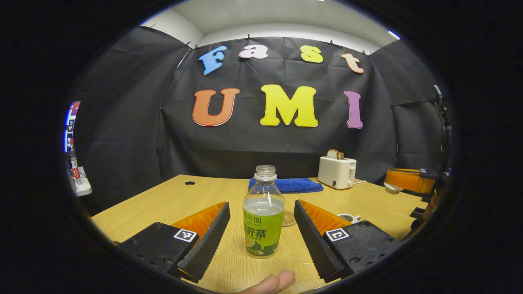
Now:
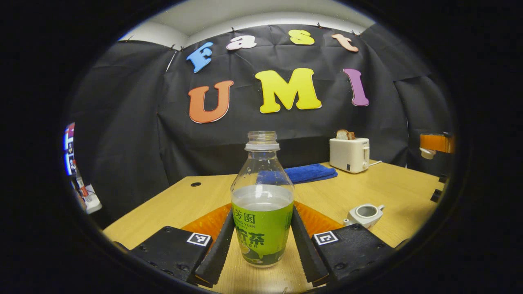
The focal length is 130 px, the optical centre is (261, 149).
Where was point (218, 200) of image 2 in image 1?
[212, 200]
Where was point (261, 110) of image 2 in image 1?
[261, 122]
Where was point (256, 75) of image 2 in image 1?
[262, 87]
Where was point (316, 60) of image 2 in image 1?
[320, 79]
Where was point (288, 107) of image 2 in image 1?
[287, 122]
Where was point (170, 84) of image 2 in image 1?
[179, 82]
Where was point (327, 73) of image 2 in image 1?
[328, 94]
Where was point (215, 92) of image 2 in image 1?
[220, 98]
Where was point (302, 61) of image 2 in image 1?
[307, 79]
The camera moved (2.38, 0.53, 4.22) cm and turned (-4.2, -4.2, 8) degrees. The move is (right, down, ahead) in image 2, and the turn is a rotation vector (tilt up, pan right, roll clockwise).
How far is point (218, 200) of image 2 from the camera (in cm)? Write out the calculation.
Same point in image 1: (212, 200)
Lens distortion: too large to triangulate
Estimated depth ~ 36.4 cm
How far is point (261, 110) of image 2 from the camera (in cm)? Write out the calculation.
Same point in image 1: (261, 122)
Lens distortion: too large to triangulate
Estimated depth ~ 62.2 cm
